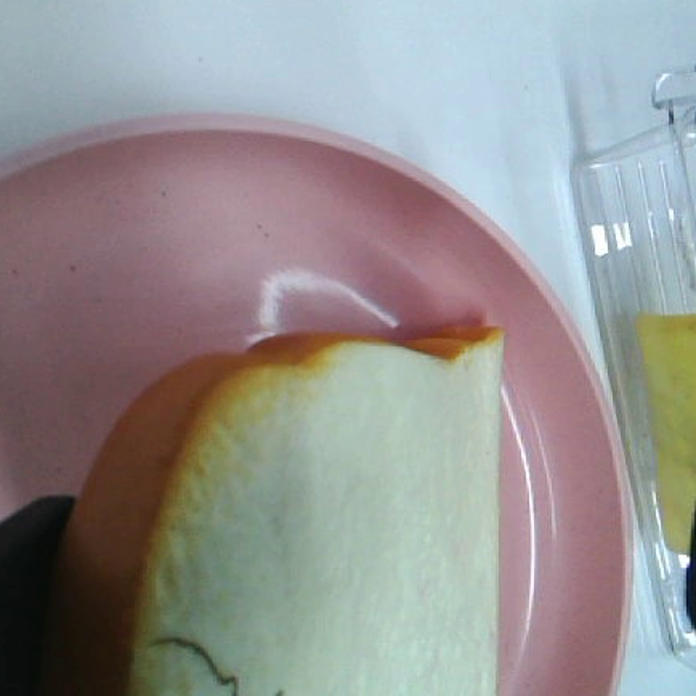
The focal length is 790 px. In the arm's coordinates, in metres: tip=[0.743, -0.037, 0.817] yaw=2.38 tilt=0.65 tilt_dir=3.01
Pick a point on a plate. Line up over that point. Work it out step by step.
Plate: pixel (119, 250)
Spot straight below the gripper: (219, 476)
Gap right in the image: about -0.024 m
Gap up in the image: about 0.049 m
Image right, in the arm's axes = (cos(yaw), sin(yaw)) = (cos(2.38), sin(2.38)) = (-0.724, 0.690)
Image up, in the arm's axes = (-sin(yaw), cos(yaw)) = (-0.690, -0.724)
Move = gap right * image right + gap up * image up = -0.024 * (-0.724, 0.690) + 0.049 * (-0.690, -0.724) = (-0.016, -0.052) m
New position = tip + move = (0.743, -0.037) + (-0.016, -0.052) = (0.727, -0.089) m
Distance to move = sqrt((-0.016)^2 + (-0.052)^2) = 0.054 m
Lined up to begin with (within 0.02 m)? 0.054 >= 0.02, so no
